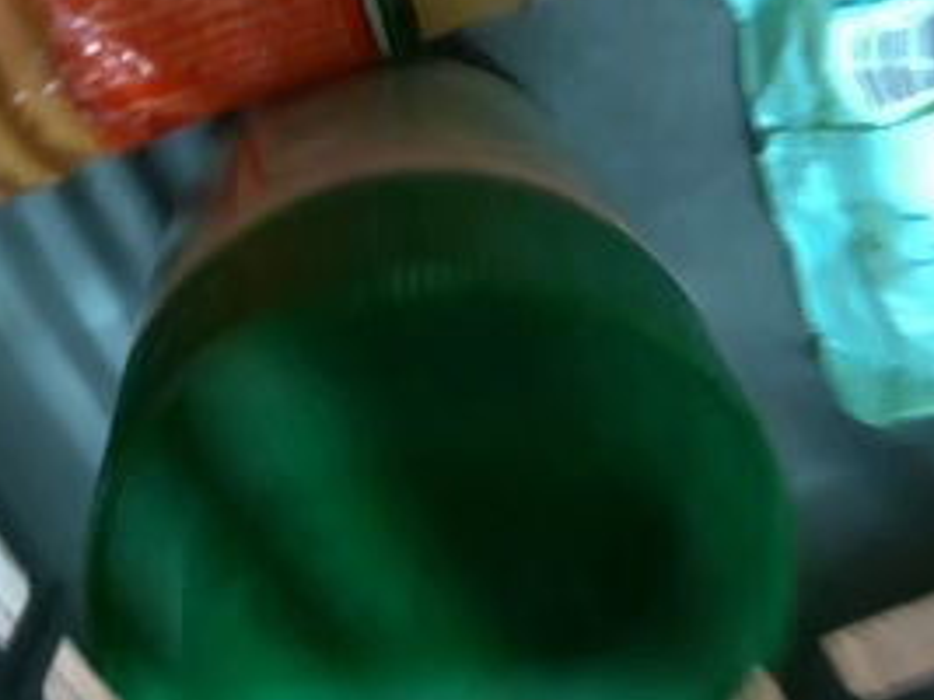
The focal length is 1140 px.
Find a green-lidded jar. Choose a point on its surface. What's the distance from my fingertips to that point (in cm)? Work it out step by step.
Where the fingertips would meet: pixel (342, 616), depth: about 9.5 cm
Green-lidded jar: pixel (439, 600), depth: about 9.4 cm
Ahead = object depth - fingertip depth = 9.4 - 9.5 = -0.1 cm
Right of the fingertips: about 0.8 cm
Down from the fingertips: about -0.2 cm
Total distance = sqrt(ahead^2 + right^2 + down^2) = sqrt((-0.1)^2 + 0.8^2 + (-0.2)^2) = 0.8 cm
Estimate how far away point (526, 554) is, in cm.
9.3
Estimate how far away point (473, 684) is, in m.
0.10
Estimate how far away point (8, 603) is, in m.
0.17
